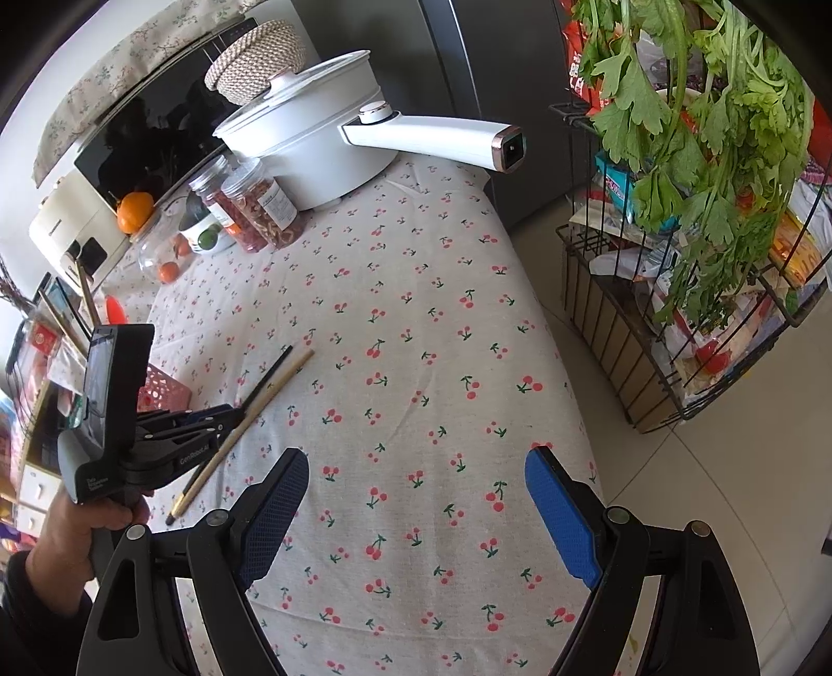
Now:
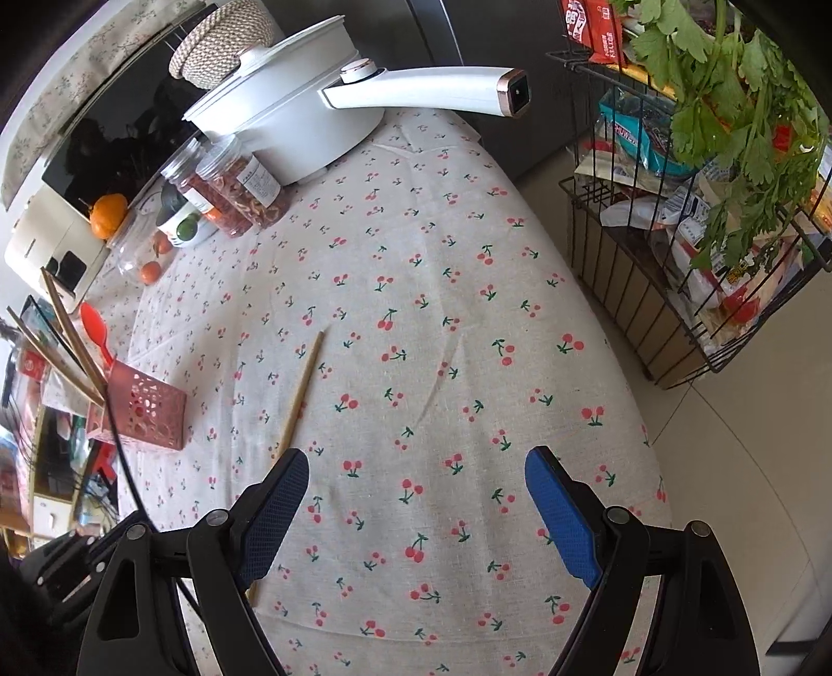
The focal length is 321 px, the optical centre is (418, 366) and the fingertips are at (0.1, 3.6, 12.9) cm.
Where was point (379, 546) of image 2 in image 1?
[345, 542]
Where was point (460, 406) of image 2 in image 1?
[427, 430]
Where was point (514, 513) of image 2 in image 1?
[461, 526]
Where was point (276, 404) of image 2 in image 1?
[272, 411]
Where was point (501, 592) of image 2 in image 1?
[443, 595]
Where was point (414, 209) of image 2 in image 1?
[412, 249]
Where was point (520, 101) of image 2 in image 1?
[513, 156]
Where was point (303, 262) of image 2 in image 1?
[310, 287]
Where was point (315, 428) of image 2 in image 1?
[303, 436]
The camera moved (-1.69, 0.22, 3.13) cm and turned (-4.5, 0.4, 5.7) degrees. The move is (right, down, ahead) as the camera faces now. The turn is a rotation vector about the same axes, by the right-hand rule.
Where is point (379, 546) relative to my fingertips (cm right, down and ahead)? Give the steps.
In image 1: (345, 542)
Lens distortion: too large to triangulate
Depth by eye ≈ 16.8 cm
Right of the camera ≈ -2.3 cm
Down from the camera ≈ 10.7 cm
Offset = (right, down, depth) - fingertips = (-2.3, 10.7, 16.8) - (0.1, 3.6, 12.9) = (-2.4, 7.1, 3.9) cm
Between the fingers? no
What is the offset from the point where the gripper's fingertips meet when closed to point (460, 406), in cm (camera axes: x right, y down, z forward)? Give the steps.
In image 1: (427, 430)
Lens distortion: small
Without the rotation = (427, 430) rotated by (4.5, -0.4, -5.7) degrees = (430, 403)
Shift in x = 430 - 460 = -30 px
Pixels from centre = 430 - 418 = 12 px
Depth = (focal length × move right - pixels from centre × move ahead) / shift = (321 × (-1.69) - 12 × 3.13) / (-30) = (-542.49 - 37.56) / (-30) = -580.05 / (-30) = 19.3 cm
Right of the camera = (x - centre x) × depth / focal length = (460 - 418) × 19.3 / 321 = 2.5 cm
Down from the camera = (y - centre y) × depth / focal length = (406 - 366) × 19.3 / 321 = 2.4 cm
Offset = (right, down, depth) - fingertips = (2.5, 2.4, 19.3) - (0.1, 3.6, 12.9) = (2.4, -1.2, 6.4) cm
Between the fingers? no
